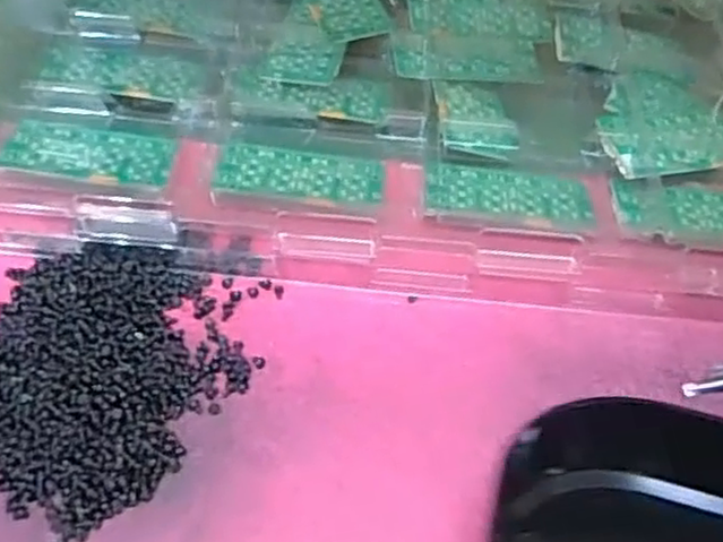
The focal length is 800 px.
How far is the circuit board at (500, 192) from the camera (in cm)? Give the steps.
Edges: (425, 186), (592, 204)
True size ≈ 9.4 cm
Size in the image = √((592 − 425)² + (204 − 186)²) = 168 px
Depth = focal length × true size / size in the image = 800 × 9.4 / 168 = 44.8 cm
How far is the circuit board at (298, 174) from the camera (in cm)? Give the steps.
Edges: (215, 166), (383, 185)
True size ≈ 9.5 cm
Size in the image = √((383 − 215)² + (185 − 166)²) = 169 px
Depth = focal length × true size / size in the image = 800 × 9.5 / 169 = 45.0 cm
